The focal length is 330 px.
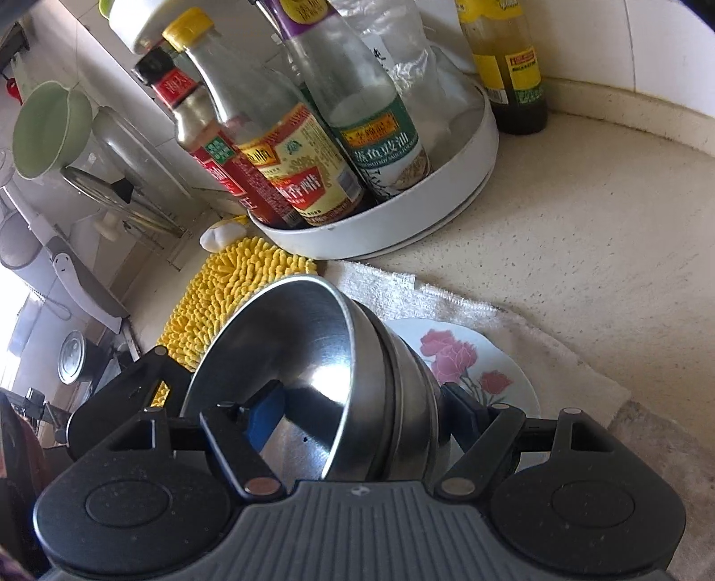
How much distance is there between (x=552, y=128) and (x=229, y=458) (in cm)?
39.7

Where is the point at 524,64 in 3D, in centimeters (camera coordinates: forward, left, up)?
(23.0, -16.3, 23.4)

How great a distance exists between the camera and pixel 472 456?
65mm

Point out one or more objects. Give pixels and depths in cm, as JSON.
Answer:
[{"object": "flowered plate", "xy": [469, 362], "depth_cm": 18.5}, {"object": "sauce bottles", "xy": [313, 148], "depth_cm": 22.4}, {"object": "yellow cloth", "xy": [224, 295], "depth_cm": 35.4}, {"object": "steel bowls", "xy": [313, 380], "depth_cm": 15.9}, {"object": "table", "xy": [581, 215], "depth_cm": 22.0}, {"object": "beige towel", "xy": [447, 300], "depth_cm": 23.1}]

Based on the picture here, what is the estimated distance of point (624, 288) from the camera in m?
0.177

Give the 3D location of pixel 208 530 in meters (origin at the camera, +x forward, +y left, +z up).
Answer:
(0.042, 0.024, -0.037)

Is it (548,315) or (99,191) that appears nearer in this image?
(548,315)

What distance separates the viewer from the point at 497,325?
0.664 ft

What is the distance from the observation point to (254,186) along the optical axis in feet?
0.884

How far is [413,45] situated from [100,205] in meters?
0.494

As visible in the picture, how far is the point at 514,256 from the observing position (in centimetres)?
23.3

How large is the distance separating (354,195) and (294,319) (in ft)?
0.490

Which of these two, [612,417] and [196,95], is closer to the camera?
[612,417]

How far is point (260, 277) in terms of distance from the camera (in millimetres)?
337

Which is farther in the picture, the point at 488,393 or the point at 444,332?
the point at 444,332

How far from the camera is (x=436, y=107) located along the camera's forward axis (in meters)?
0.244

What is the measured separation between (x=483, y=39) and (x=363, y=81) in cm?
14.8

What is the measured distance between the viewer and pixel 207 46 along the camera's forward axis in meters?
0.155
